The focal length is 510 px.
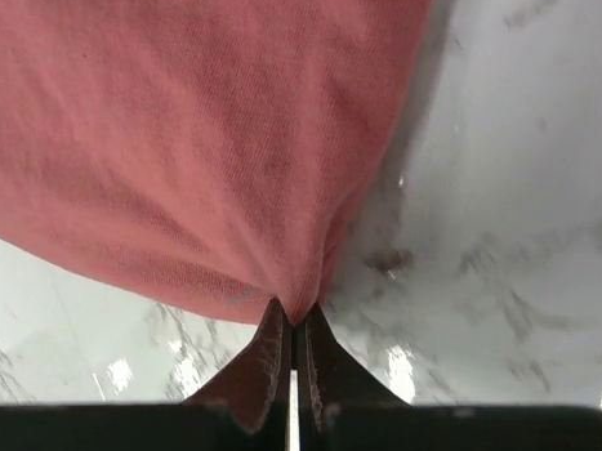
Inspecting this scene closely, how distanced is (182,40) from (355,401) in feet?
0.289

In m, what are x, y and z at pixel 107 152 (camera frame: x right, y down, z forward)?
(-0.054, -0.020, 0.141)

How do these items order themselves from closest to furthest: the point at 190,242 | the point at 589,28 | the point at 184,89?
1. the point at 589,28
2. the point at 184,89
3. the point at 190,242

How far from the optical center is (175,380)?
208mm

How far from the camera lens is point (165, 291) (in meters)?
0.158

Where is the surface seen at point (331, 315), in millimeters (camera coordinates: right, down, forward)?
(9, 27, 149)

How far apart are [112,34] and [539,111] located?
10.0 centimetres

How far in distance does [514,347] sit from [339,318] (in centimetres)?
4.9

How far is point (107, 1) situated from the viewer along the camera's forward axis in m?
0.123

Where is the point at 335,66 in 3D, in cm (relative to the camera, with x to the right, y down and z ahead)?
(0.7, -3.3, 10.4)

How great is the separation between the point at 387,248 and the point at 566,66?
0.058 m

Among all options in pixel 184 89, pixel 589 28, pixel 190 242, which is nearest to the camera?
pixel 589 28

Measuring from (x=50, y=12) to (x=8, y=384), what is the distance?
10.20 inches

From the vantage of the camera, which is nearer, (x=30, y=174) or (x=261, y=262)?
(x=261, y=262)

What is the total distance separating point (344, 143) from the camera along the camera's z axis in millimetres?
109

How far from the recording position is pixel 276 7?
106 mm

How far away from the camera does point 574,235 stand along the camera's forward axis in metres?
0.106

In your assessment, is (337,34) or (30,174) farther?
(30,174)

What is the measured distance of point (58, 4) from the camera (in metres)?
0.130

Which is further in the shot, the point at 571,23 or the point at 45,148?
the point at 45,148

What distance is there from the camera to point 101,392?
24.7 centimetres

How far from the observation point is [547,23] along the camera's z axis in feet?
0.306

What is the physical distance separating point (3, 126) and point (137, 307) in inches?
3.16
